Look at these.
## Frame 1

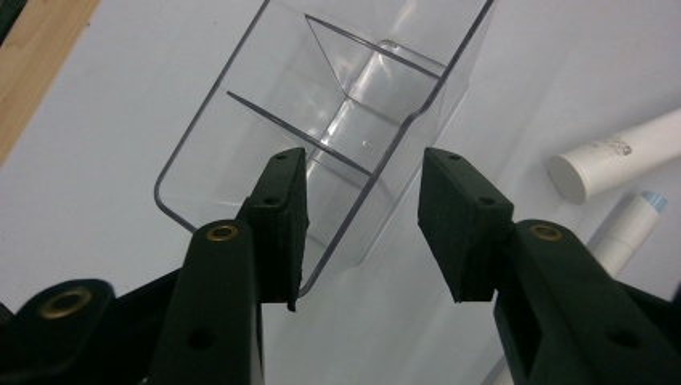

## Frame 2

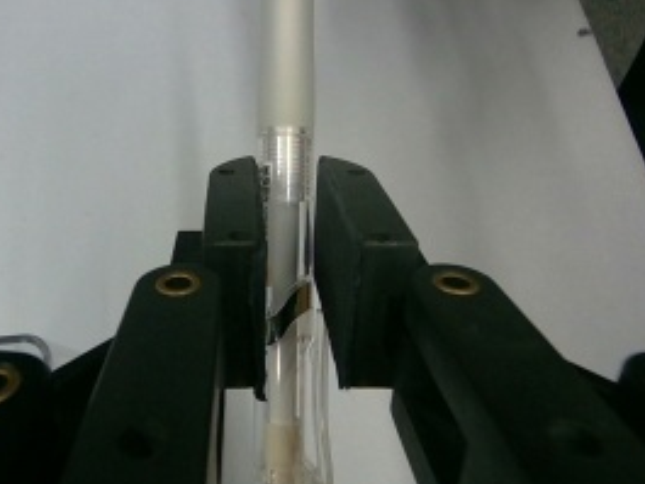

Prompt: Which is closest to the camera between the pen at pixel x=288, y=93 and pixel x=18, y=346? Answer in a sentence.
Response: In the comparison between the pen at pixel x=288, y=93 and pixel x=18, y=346, the closer to the camera is the pen at pixel x=288, y=93.

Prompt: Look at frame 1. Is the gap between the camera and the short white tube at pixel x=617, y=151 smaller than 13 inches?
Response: yes

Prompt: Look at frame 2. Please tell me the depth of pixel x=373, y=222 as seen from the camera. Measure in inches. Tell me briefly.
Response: Pixel x=373, y=222 has a depth from the camera of 3.4 inches.

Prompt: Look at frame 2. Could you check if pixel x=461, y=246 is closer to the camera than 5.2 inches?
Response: no

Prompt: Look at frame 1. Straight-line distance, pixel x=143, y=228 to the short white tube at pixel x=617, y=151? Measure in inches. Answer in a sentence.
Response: A straight line from pixel x=143, y=228 to the short white tube at pixel x=617, y=151 would be 10.6 inches long.

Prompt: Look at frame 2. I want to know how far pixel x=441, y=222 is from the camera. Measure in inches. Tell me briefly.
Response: The z-distance from the camera to pixel x=441, y=222 is 9.0 inches.

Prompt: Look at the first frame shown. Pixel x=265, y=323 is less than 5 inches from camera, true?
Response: no

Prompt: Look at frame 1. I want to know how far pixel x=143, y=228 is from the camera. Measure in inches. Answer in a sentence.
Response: From where the picture was taken, pixel x=143, y=228 is about 9.1 inches away.

